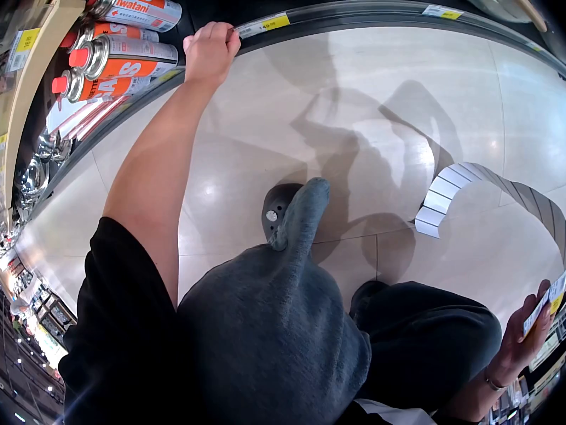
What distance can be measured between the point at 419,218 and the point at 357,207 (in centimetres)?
16.1

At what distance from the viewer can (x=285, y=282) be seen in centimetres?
13.8

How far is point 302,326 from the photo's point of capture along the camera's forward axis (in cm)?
11.9

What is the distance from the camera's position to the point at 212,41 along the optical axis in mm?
208

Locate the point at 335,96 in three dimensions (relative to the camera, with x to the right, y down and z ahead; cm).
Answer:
(10.0, -21.6, 35.8)

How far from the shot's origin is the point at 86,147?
1.273 ft

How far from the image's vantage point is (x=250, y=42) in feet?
0.84

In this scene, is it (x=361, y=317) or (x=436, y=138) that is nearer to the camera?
(x=436, y=138)

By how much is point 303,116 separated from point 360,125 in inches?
4.46

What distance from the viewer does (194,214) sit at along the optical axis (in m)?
0.54

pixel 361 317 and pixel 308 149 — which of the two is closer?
pixel 308 149

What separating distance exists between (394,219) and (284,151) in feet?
0.95

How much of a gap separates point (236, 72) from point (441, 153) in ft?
1.51

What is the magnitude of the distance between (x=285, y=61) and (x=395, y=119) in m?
0.24

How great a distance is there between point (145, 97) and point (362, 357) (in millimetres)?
501

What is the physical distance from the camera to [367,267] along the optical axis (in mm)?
534

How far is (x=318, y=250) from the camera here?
52.8 centimetres

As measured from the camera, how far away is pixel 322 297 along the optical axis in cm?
16.8

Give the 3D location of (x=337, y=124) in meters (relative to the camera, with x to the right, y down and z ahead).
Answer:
(0.107, -0.168, 0.384)

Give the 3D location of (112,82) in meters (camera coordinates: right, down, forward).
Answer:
(-0.263, -0.204, 0.214)

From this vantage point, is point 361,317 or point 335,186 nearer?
point 335,186
